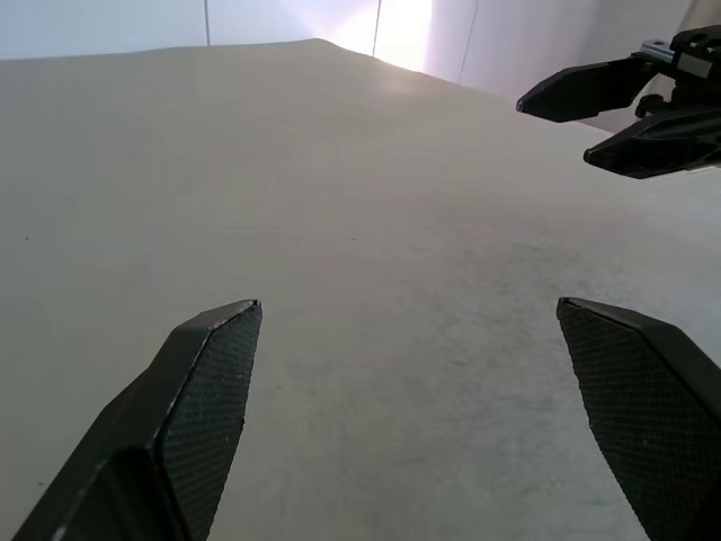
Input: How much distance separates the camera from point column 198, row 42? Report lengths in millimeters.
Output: 714 mm
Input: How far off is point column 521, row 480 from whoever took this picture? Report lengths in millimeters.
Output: 167 mm
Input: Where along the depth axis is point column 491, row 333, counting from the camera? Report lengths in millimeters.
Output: 233 mm
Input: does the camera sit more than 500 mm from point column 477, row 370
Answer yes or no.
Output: no
